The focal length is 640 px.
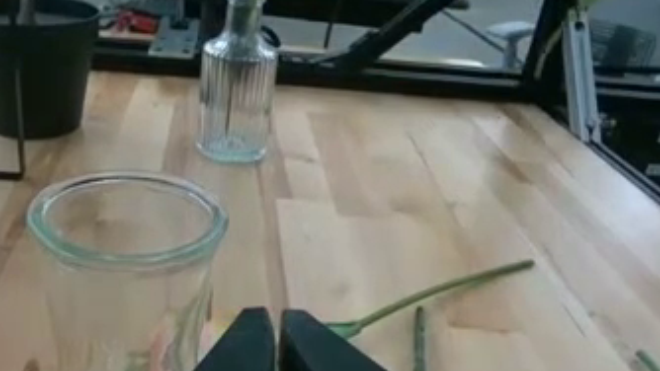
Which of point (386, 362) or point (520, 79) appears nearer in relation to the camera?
point (386, 362)

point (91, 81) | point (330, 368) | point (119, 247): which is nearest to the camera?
point (330, 368)

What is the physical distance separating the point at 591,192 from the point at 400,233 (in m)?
0.206

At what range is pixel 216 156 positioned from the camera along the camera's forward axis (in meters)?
0.516

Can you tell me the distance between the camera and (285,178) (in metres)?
0.500

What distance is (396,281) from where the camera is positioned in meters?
0.394

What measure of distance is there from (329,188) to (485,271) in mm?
133

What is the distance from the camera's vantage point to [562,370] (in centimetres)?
34.7

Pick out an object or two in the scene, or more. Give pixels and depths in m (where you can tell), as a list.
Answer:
- clear glass vase [125, 261]
- ribbed glass vase [238, 52]
- black pot [32, 62]: 0.466 m

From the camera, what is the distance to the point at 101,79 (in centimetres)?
64.1

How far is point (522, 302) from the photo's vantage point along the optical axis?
397 millimetres

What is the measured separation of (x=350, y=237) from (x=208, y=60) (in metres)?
0.184

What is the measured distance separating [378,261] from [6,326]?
0.224 metres

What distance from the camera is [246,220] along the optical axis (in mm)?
430

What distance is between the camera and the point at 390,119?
0.657 meters

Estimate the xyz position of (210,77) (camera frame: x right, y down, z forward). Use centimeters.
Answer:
(-9.5, -8.5, 50.3)

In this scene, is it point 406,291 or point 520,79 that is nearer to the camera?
point 406,291

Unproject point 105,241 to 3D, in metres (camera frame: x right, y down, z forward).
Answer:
(-0.057, 0.014, 0.155)
